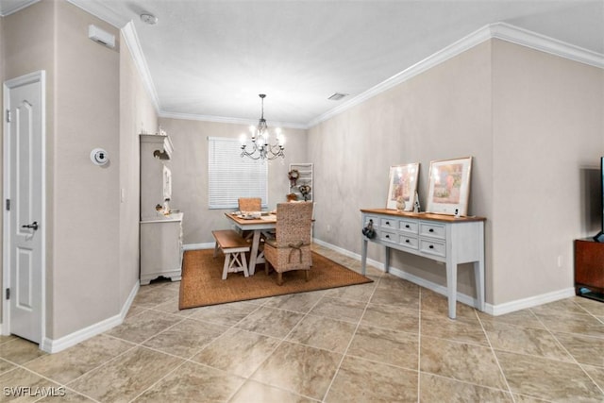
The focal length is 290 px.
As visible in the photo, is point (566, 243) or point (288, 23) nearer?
point (288, 23)

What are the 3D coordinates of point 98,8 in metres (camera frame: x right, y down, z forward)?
(-1.66, -1.58, 2.34)

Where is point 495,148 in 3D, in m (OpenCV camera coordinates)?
(1.87, -0.51, 2.77)

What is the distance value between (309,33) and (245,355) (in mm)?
2924

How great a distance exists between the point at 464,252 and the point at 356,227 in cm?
233

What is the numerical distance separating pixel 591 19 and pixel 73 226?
188 inches

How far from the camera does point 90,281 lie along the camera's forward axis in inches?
93.3

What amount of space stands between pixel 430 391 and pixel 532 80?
3.13 m

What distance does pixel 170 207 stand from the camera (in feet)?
18.6

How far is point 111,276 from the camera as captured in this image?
2533mm

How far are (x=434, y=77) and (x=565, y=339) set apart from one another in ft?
9.28

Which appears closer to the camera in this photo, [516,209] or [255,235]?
[516,209]

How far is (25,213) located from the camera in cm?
227

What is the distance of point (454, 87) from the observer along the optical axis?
3.13 m

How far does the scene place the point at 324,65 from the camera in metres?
3.57

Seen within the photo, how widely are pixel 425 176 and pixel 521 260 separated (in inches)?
51.2

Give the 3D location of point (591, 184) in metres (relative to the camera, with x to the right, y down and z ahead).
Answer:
(3.34, -0.20, 3.31)

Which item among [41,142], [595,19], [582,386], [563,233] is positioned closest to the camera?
[582,386]

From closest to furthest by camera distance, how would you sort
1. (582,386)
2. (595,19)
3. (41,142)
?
1. (582,386)
2. (41,142)
3. (595,19)

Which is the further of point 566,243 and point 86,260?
point 566,243

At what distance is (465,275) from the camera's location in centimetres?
303

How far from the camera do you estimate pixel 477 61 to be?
2895 millimetres

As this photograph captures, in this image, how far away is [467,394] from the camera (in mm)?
1697
